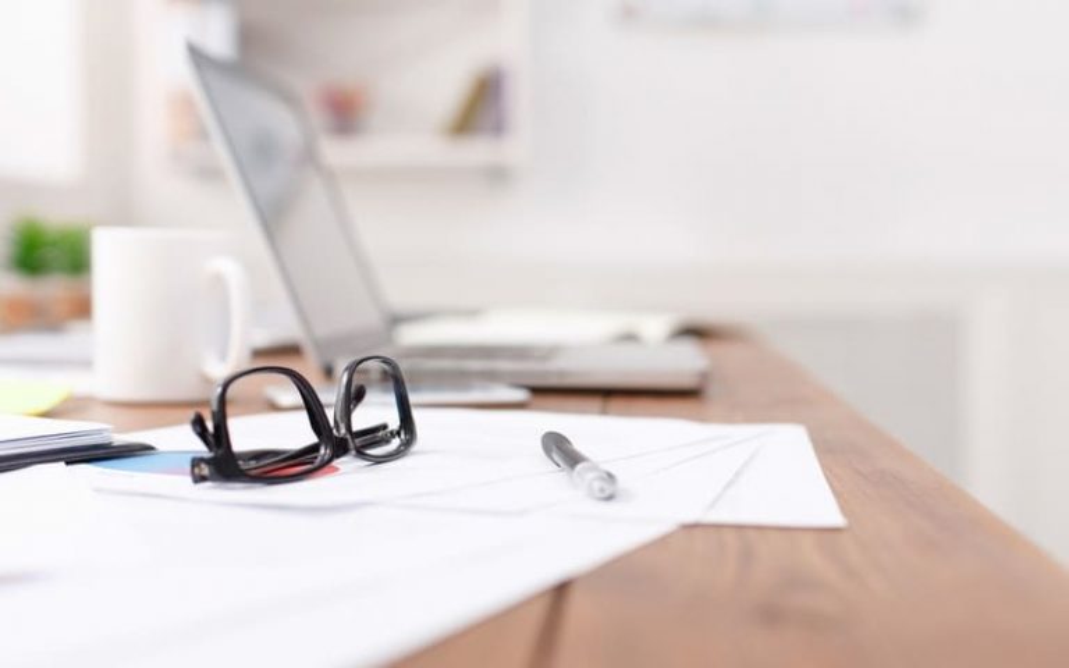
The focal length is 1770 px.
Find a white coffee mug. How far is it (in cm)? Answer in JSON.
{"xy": [166, 313], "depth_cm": 100.5}
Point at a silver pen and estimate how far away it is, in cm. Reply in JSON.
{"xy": [579, 466], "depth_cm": 73.6}
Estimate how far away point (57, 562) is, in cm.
62.8
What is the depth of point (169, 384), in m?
1.002
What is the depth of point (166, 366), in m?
1.002
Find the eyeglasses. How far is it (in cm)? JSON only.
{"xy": [320, 427], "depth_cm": 76.9}
